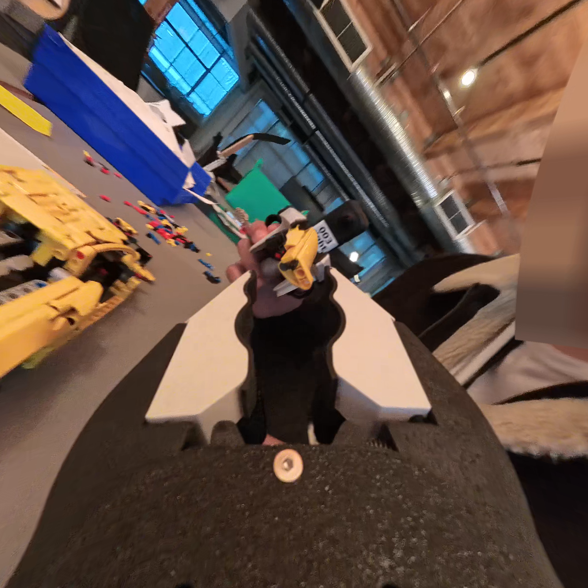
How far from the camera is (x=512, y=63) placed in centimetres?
236.7

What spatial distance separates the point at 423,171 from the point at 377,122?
91.0cm

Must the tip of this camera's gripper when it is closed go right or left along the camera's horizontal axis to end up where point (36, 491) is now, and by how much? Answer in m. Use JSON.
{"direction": "left", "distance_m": 0.120}

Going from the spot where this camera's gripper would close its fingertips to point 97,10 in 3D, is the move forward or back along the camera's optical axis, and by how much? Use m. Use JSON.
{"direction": "forward", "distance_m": 0.737}

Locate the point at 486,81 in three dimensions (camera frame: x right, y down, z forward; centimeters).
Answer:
(207.5, -229.3, 266.4)

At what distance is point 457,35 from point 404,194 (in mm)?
2461

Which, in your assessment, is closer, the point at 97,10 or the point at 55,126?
the point at 55,126

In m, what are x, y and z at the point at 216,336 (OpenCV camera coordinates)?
(-0.027, 0.015, 0.086)

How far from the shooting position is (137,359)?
210 mm

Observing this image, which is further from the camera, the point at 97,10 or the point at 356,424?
the point at 97,10

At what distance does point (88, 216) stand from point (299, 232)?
0.502 feet

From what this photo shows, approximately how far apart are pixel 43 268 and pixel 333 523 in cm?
22.9

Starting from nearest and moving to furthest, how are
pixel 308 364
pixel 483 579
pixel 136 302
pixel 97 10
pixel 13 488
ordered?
1. pixel 483 579
2. pixel 13 488
3. pixel 136 302
4. pixel 308 364
5. pixel 97 10

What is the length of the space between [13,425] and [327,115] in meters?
5.836

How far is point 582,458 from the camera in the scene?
15.9 centimetres

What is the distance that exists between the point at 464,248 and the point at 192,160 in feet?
14.675

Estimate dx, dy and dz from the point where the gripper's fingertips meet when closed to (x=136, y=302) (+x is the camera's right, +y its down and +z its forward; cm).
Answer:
(-16.4, 2.3, 10.3)

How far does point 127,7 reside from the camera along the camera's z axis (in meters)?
1.016

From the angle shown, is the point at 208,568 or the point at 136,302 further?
the point at 136,302

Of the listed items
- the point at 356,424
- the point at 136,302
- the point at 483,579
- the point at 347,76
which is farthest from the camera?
the point at 347,76

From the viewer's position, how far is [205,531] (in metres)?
0.041

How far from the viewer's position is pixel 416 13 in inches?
106.94

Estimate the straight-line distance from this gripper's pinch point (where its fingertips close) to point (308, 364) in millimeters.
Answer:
279

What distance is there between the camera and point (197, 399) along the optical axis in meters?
0.066

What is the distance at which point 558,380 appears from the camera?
0.697 feet

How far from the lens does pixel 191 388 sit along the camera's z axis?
0.069m

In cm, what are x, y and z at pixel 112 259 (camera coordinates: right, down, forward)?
(-15.4, -2.9, 20.9)
